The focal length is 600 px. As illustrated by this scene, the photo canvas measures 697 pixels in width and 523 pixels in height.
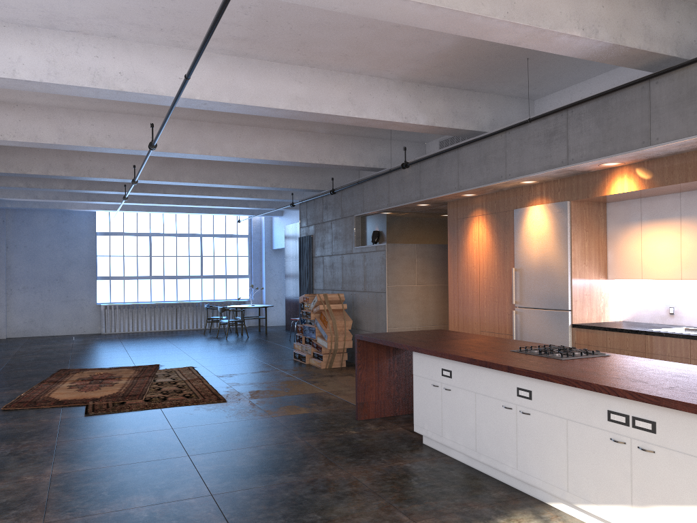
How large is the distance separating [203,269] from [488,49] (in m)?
14.7

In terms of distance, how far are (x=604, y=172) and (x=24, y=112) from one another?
741 centimetres

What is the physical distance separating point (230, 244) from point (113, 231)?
3500 millimetres

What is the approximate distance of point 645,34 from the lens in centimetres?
501

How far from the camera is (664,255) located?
636 centimetres

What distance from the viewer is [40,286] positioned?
17.1 metres

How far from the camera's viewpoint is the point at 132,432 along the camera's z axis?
6328mm

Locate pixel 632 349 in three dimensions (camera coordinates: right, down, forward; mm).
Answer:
(2609, 750, 6082)

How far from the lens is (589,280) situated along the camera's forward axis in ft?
22.8

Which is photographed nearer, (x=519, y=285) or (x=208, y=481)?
(x=208, y=481)

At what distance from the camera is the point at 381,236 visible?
10.3 m

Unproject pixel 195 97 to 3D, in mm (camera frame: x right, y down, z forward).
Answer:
(-1855, -1830, 6235)

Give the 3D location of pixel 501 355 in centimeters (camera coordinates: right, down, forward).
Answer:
(104, 66, 491)

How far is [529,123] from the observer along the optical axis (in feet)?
22.0

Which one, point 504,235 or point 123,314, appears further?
point 123,314

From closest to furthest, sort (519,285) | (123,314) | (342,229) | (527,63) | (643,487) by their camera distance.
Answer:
(643,487), (527,63), (519,285), (342,229), (123,314)

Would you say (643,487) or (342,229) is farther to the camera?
(342,229)

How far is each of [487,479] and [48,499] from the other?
330cm

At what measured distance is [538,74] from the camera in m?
7.11

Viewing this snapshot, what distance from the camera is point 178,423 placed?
672 cm

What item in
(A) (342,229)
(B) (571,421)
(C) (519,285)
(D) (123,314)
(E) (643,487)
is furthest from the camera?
(D) (123,314)

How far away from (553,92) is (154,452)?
20.8 feet

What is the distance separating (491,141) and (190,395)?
5155 mm
